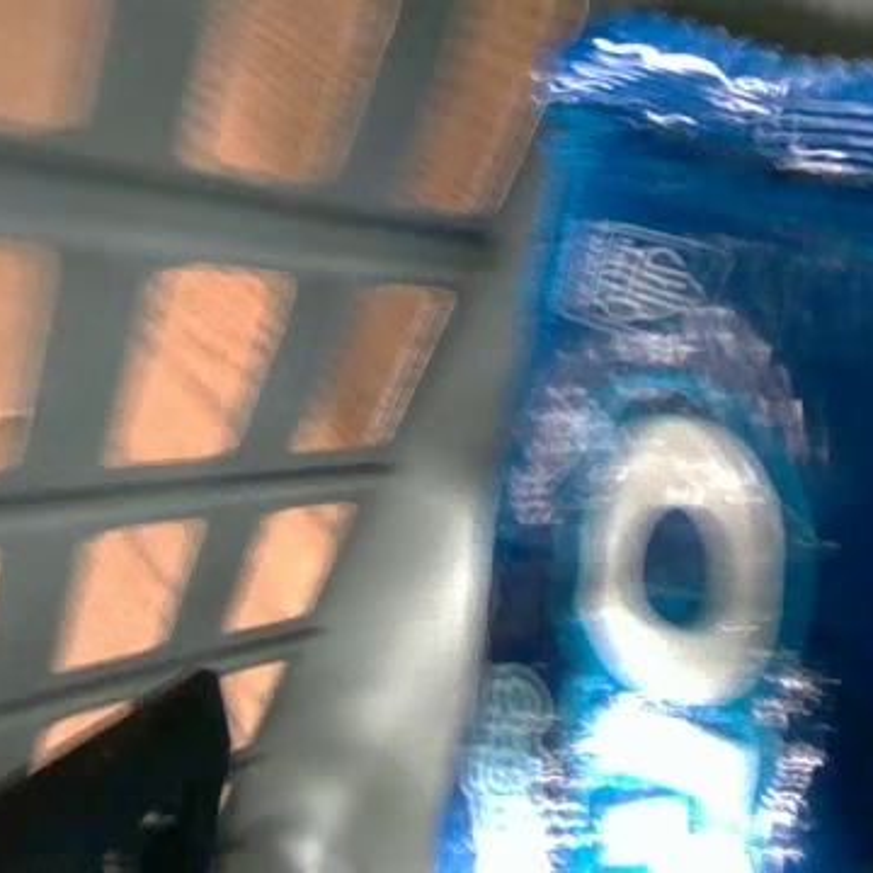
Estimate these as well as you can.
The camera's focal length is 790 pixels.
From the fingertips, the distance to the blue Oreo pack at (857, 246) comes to 6.4 cm.
